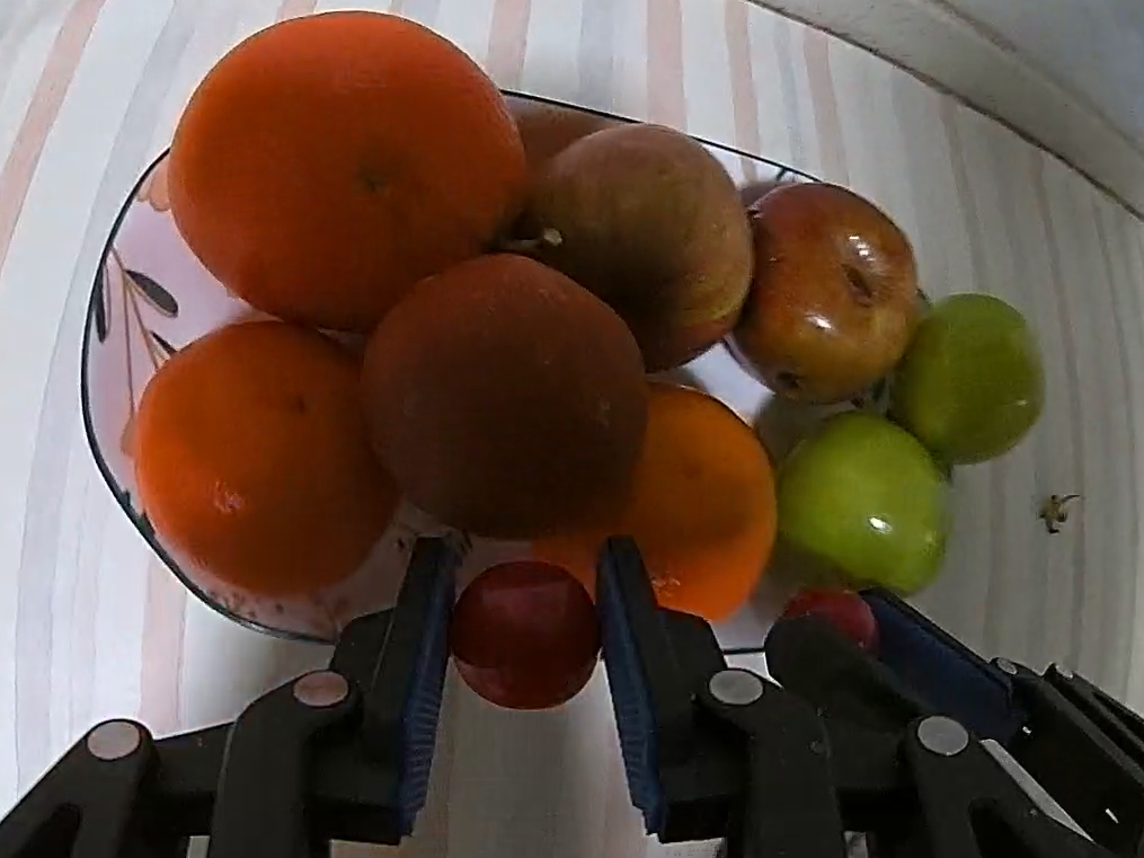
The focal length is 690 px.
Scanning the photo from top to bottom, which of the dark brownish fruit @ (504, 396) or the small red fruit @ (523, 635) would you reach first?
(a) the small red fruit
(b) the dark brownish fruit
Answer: b
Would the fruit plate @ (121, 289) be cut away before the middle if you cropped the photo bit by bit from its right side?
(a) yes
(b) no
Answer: b
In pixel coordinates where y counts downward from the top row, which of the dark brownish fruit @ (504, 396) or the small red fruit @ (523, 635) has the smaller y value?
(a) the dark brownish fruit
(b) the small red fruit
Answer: a
